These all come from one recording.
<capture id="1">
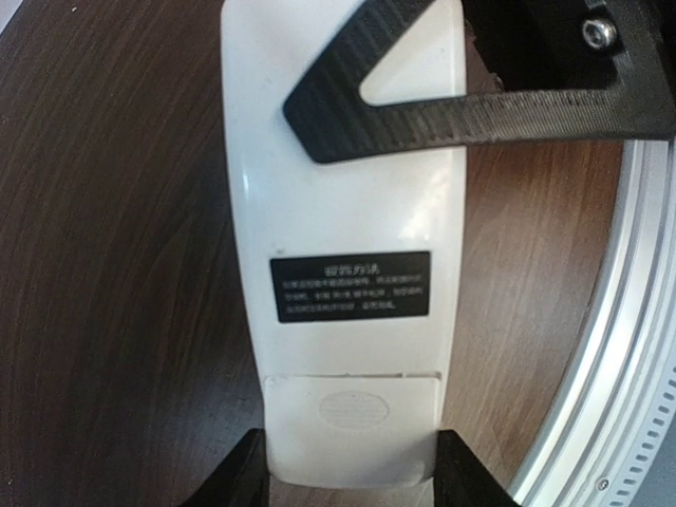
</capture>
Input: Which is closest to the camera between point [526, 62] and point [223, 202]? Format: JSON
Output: {"answer": "point [526, 62]"}
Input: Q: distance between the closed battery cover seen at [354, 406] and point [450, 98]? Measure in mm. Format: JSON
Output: {"answer_mm": 74}
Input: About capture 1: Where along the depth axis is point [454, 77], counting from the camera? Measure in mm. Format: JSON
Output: {"answer_mm": 62}
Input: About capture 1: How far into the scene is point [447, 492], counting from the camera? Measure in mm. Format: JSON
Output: {"answer_mm": 77}
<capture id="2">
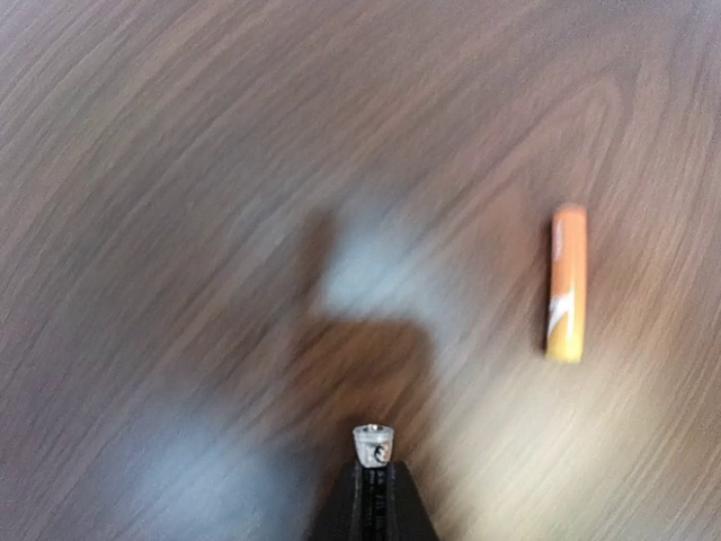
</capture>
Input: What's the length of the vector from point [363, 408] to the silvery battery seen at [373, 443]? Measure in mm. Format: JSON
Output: {"answer_mm": 12}
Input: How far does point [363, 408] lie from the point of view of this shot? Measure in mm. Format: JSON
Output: {"answer_mm": 99}
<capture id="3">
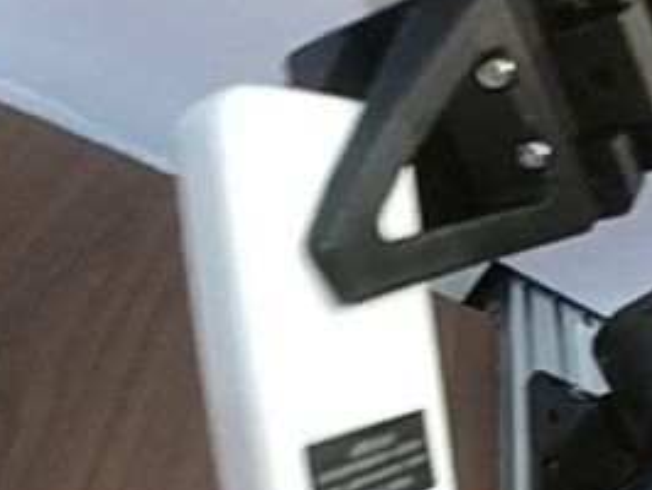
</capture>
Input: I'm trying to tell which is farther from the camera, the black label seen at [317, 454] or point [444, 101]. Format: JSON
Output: {"answer": "point [444, 101]"}
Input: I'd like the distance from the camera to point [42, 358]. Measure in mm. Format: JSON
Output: {"answer_mm": 413}
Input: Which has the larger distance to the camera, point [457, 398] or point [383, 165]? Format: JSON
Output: {"answer": "point [457, 398]"}
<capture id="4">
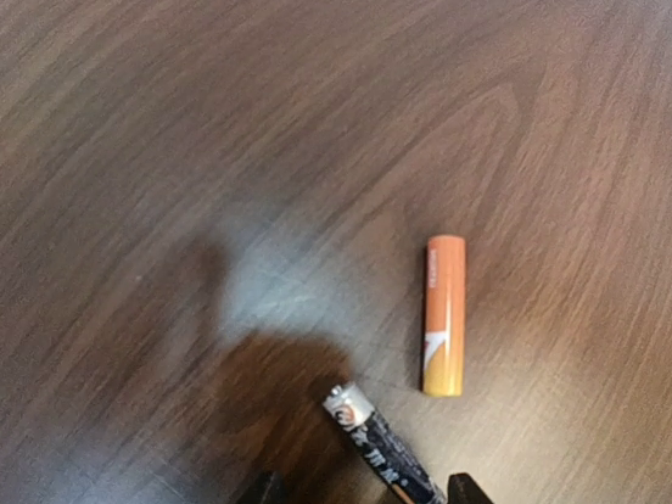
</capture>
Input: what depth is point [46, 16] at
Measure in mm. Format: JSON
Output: {"answer_mm": 124}
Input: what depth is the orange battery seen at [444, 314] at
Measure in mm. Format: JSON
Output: {"answer_mm": 102}
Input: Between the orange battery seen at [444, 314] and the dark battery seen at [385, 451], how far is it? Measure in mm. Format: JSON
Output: {"answer_mm": 38}
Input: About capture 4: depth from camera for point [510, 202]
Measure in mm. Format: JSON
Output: {"answer_mm": 123}
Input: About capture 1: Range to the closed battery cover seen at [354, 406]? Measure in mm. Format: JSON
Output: {"answer_mm": 87}
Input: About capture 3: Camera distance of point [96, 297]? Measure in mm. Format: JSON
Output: {"answer_mm": 464}
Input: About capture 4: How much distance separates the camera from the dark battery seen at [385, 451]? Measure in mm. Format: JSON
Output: {"answer_mm": 91}
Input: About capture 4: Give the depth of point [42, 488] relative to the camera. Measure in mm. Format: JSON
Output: {"answer_mm": 84}
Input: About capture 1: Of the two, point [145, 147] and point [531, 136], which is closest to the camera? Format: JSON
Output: {"answer": "point [531, 136]"}
